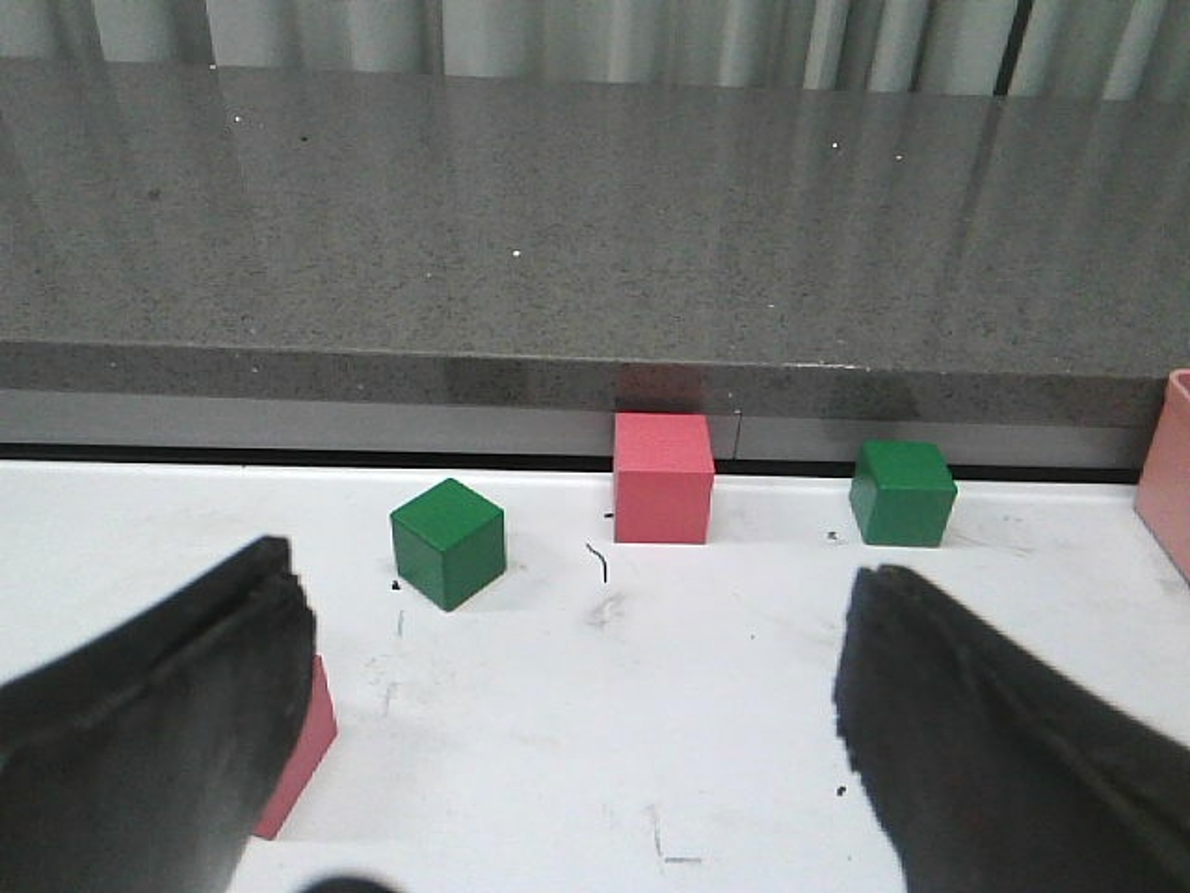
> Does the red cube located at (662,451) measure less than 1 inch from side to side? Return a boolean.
False
